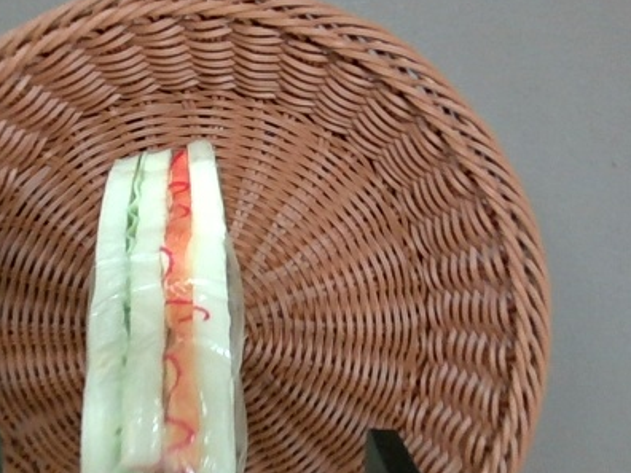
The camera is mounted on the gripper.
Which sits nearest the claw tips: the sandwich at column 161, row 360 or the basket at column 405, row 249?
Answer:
The sandwich
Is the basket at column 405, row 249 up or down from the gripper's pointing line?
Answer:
Up
